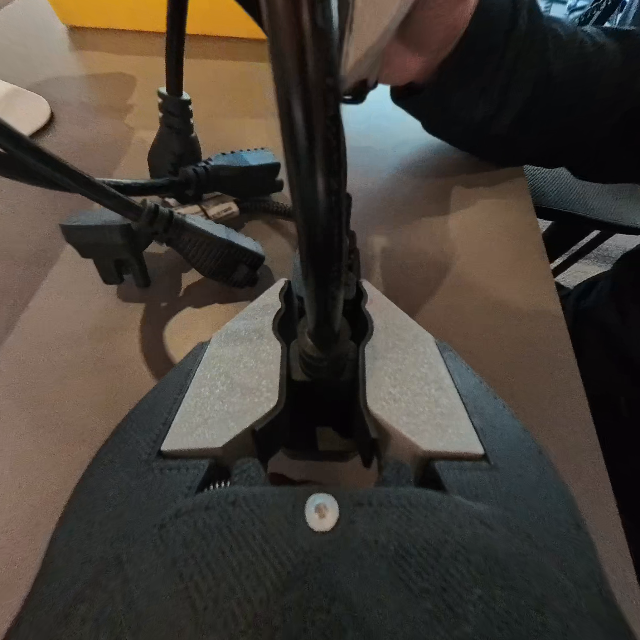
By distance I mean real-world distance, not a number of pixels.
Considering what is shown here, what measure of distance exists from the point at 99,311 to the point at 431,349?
178 mm

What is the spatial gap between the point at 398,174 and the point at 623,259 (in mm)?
257

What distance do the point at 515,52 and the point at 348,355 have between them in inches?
9.95

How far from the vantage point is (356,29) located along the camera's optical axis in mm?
73

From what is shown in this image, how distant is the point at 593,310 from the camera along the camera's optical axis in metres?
0.289

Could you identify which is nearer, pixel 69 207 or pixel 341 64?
pixel 341 64

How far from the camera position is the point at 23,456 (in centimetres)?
13.6

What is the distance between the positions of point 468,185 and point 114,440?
29.6cm

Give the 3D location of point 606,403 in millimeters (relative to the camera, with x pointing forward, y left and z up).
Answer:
(253, -254, -73)

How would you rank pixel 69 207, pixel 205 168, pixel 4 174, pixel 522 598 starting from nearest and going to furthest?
pixel 522 598, pixel 4 174, pixel 205 168, pixel 69 207

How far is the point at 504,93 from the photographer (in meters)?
0.208

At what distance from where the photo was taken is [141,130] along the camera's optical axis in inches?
9.01

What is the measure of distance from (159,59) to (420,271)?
31.7cm

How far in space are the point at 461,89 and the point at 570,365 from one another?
210 mm

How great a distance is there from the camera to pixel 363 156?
0.249m

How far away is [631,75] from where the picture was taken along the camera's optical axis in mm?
211

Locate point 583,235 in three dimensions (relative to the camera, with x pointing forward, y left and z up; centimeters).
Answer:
(39.2, -36.7, 11.8)

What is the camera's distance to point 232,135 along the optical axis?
240 millimetres

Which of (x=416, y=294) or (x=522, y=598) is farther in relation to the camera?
(x=416, y=294)

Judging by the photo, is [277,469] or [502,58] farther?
[502,58]

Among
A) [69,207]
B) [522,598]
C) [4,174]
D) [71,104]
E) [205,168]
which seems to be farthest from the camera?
[71,104]

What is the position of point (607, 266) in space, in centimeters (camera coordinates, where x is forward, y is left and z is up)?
(129.9, -132.8, 24.7)

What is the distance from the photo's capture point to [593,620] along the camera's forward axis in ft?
0.138
